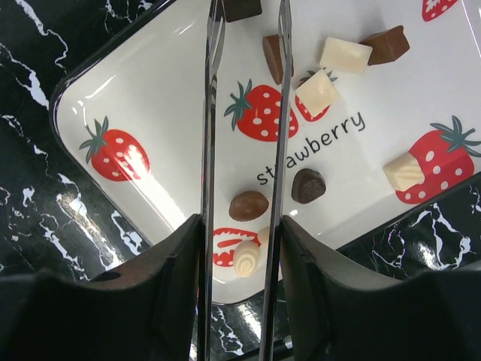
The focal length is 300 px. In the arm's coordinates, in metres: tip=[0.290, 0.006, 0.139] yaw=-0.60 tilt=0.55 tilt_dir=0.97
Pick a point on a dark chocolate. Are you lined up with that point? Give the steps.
Dark chocolate: pixel (310, 184)
Where the gripper would land: (242, 161)
Gap right in the picture ≈ 0.060 m
Gap up in the picture ≈ -0.019 m
Picture right, in the arm's axes = (cos(yaw), sin(yaw)) = (cos(-0.60), sin(-0.60)) = (0.825, -0.565)
Picture up, in the arm's axes = (-sin(yaw), cos(yaw)) = (0.565, 0.825)
Move = gap right × picture right + gap up × picture up = 0.060 × (0.825, -0.565) + (-0.019) × (0.565, 0.825) = (0.039, -0.050) m
New position = tip + move = (0.290, 0.006) + (0.039, -0.050) = (0.329, -0.044) m
Distance to move = √(0.039² + (-0.050)²) = 0.063 m
Lined up (within 0.02 m)? 0.063 ≥ 0.02, so no
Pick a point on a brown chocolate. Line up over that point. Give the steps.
Brown chocolate: pixel (389, 44)
Where the gripper would land: (242, 161)
Gap right in the picture ≈ 0.106 m
Gap up in the picture ≈ 0.092 m
Picture right, in the arm's axes = (cos(yaw), sin(yaw)) = (cos(-0.60), sin(-0.60)) = (0.825, -0.565)
Picture up, in the arm's axes = (-sin(yaw), cos(yaw)) = (0.565, 0.825)
Move = gap right × picture right + gap up × picture up = 0.106 × (0.825, -0.565) + 0.092 × (0.565, 0.825) = (0.139, 0.016) m
New position = tip + move = (0.290, 0.006) + (0.139, 0.016) = (0.429, 0.022) m
Distance to move = √(0.139² + 0.016²) = 0.140 m
Lined up before the move (within 0.02 m)? 0.140 ≥ 0.02, so no
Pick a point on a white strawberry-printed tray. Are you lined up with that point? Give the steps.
White strawberry-printed tray: pixel (137, 93)
Where the gripper would land: (242, 161)
Gap right in the picture ≈ -0.086 m
Gap up in the picture ≈ 0.061 m
Picture right, in the arm's axes = (cos(yaw), sin(yaw)) = (cos(-0.60), sin(-0.60)) = (0.825, -0.565)
Picture up, in the arm's axes = (-sin(yaw), cos(yaw)) = (0.565, 0.825)
Move = gap right × picture right + gap up × picture up = -0.086 × (0.825, -0.565) + 0.061 × (0.565, 0.825) = (-0.036, 0.099) m
New position = tip + move = (0.290, 0.006) + (-0.036, 0.099) = (0.254, 0.105) m
Distance to move = √((-0.036)² + 0.099²) = 0.105 m
Lined up (within 0.02 m)? 0.105 ≥ 0.02, so no
